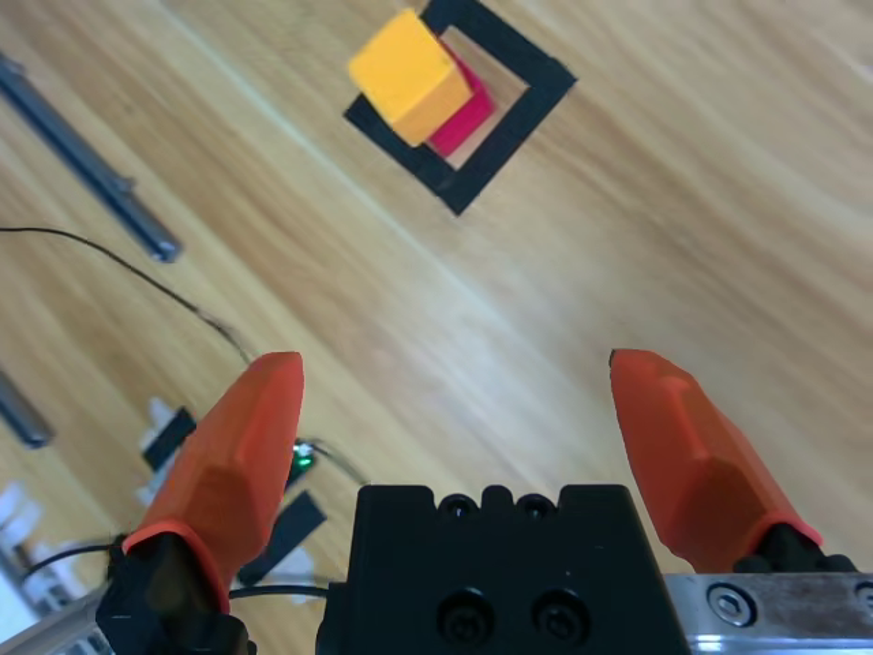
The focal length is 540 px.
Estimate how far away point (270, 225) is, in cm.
35.8
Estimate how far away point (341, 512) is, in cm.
35.5
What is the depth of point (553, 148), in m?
0.307
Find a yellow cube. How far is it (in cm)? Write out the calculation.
Location: (404, 71)
Edges: (375, 37), (445, 120)
Apparent size = √((445 - 375)² + (120 - 37)²) = 109 px
Actual size ≈ 4.9 cm
Depth = focal length × actual size / apparent size = 540 × 4.9 / 109 = 24.3 cm
